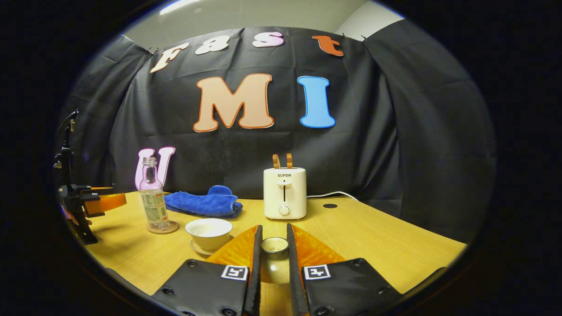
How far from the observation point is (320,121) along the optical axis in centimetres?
69.1

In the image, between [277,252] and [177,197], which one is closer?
[277,252]

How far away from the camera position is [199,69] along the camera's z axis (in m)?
0.639

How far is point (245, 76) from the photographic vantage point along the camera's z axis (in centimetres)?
64.9

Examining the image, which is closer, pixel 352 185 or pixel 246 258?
pixel 246 258

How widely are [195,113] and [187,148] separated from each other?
22.2cm

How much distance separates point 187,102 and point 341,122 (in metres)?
0.844

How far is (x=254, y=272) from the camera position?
0.060 metres

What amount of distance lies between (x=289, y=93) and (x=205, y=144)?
0.516m

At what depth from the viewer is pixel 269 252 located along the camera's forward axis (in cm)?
9.7

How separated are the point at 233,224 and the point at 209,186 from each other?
40.4cm

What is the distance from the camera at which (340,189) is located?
0.699m

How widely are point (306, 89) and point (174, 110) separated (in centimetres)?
75.3

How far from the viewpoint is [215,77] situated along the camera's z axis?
617mm

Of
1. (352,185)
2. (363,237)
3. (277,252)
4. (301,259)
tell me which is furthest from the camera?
(352,185)

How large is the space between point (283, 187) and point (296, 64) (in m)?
0.742

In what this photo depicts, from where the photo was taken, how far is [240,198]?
0.718 meters

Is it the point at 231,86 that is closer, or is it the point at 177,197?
the point at 177,197

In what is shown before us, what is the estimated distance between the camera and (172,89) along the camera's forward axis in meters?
0.639

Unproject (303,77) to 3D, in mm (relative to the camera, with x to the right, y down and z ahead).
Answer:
(121, -490, 676)

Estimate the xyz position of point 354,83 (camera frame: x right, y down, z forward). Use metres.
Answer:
(0.433, -0.493, 0.684)

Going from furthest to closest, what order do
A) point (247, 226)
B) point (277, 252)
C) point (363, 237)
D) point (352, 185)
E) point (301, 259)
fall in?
point (352, 185)
point (247, 226)
point (363, 237)
point (277, 252)
point (301, 259)

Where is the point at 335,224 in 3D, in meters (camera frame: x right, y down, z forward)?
(0.161, 0.218, 0.374)
